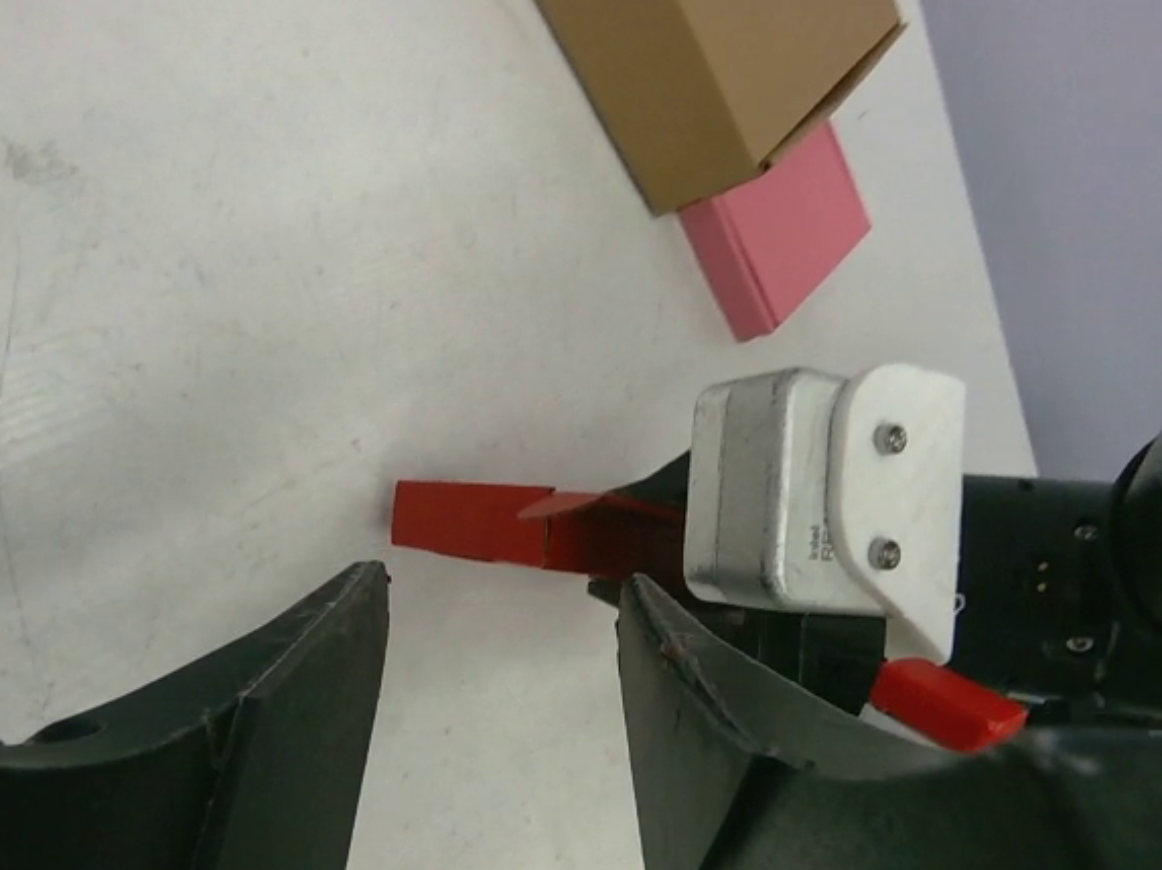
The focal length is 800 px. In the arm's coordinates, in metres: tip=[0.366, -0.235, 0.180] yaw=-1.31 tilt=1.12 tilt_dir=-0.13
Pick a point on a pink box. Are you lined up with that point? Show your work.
Pink box: at (775, 232)
Going straight down, the gripper lands at: (232, 578)
Error right in the picture ≈ 0.267 m
Error up in the picture ≈ 0.185 m
Picture right, in the arm's axes = (cos(yaw), sin(yaw)) = (cos(-1.31), sin(-1.31)) = (0.258, -0.966)
Picture up, in the arm's axes = (-sin(yaw), cos(yaw)) = (0.966, 0.258)
Move = error right × picture right + error up × picture up = 0.267 × (0.258, -0.966) + 0.185 × (0.966, 0.258) = (0.248, -0.210) m
Goal = tip + move = (0.366, -0.235) + (0.248, -0.210) = (0.614, -0.445) m
Distance to move = √(0.248² + (-0.210)²) = 0.325 m
Lined up (within 0.02 m)? 0.325 ≥ 0.02, so no
